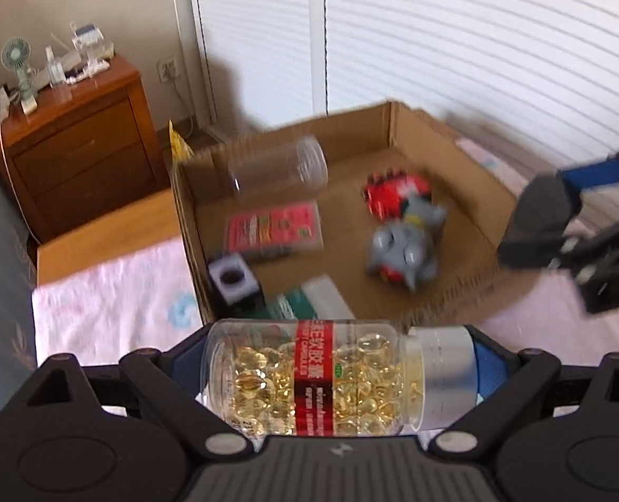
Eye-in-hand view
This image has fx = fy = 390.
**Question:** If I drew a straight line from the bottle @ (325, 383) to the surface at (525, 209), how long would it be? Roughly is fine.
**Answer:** 16 centimeters.

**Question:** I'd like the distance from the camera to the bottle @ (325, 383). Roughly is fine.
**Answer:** 11 centimeters.

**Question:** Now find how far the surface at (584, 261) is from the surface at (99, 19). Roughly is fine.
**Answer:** 147 centimeters.

